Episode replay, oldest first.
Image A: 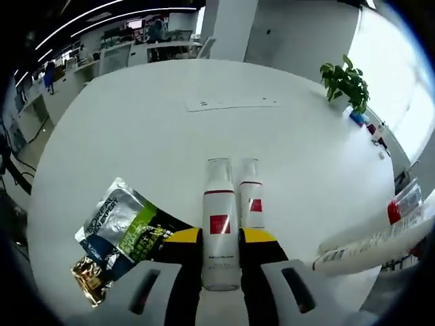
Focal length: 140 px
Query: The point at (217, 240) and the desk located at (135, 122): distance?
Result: About 27.0 centimeters apart.
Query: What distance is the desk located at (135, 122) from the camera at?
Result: Approximately 24.9 centimeters.
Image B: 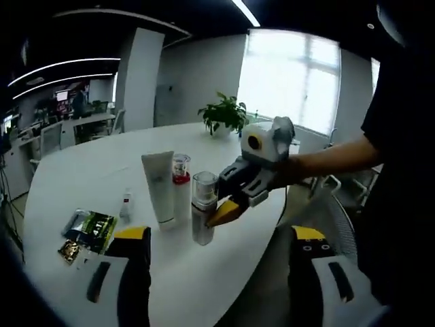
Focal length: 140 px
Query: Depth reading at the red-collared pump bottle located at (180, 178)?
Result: Approximately 27.3 centimeters.
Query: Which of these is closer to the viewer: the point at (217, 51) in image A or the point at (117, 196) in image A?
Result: the point at (117, 196) in image A
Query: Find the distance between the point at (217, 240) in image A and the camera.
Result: Somewhere near 9.1 centimeters.
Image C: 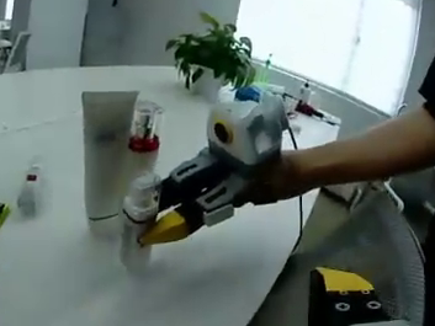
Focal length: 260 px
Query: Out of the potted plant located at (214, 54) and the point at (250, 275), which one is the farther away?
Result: That would be the potted plant located at (214, 54).
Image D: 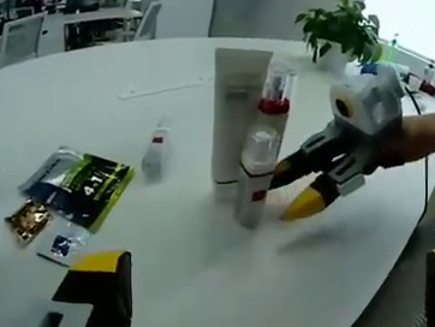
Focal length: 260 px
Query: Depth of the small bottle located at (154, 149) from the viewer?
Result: Maybe 35.5 centimeters.
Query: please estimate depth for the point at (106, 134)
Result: The depth is 42.2 centimeters.
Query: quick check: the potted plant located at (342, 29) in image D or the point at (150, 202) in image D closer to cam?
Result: Looks like the point at (150, 202) in image D.
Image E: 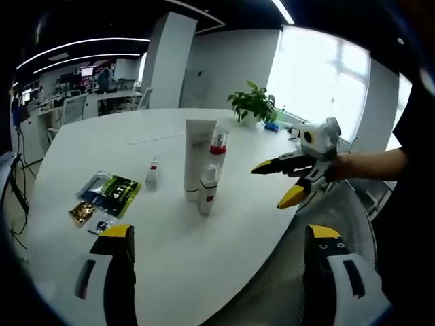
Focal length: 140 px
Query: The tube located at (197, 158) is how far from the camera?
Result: About 27.0 centimeters.
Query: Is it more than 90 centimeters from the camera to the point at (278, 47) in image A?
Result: yep
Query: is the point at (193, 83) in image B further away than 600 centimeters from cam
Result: nope
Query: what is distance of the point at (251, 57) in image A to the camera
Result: Around 264.3 centimeters.
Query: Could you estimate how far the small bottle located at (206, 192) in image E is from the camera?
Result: Depth: 26.1 centimeters.
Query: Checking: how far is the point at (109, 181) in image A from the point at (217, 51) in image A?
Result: 274.6 centimeters
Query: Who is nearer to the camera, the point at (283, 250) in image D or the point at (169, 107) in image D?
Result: The point at (283, 250) in image D, I think.
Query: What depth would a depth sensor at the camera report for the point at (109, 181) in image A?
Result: I'd say 16.4 centimeters.
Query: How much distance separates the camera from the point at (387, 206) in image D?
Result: Depth: 32.6 centimeters.
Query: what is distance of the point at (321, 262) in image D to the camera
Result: I'd say 25.4 centimeters.
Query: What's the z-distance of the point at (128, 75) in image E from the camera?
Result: Maybe 384.3 centimeters.
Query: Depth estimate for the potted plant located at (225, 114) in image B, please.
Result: I'd estimate 99.3 centimeters.
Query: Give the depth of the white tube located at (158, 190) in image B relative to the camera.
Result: Around 24.4 centimeters.
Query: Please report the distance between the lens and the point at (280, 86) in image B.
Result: Roughly 199.3 centimeters.
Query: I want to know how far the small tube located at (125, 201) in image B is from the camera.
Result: Estimated at 30.6 centimeters.
